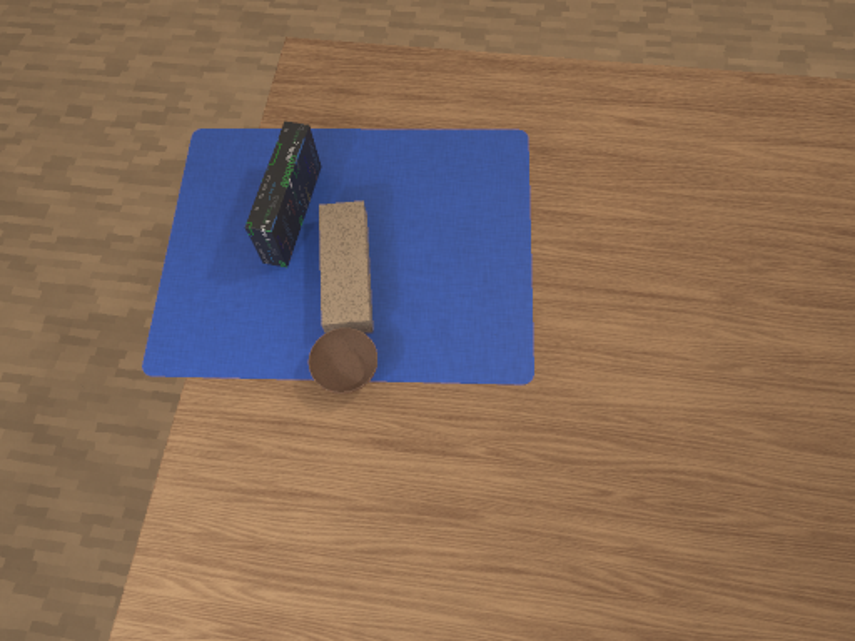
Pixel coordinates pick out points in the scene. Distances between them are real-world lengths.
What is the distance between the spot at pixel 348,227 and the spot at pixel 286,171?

10.9 centimeters

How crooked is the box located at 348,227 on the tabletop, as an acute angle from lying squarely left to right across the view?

85 deg

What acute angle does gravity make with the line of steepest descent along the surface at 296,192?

0 deg

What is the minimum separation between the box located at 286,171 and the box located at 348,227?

2.8 centimeters

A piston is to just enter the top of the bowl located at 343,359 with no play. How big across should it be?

8.5 centimeters

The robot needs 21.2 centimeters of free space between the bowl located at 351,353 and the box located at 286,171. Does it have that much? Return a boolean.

false

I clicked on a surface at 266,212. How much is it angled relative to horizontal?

1 deg

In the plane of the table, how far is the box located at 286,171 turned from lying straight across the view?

78 deg

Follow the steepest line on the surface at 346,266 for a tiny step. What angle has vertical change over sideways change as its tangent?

0 deg

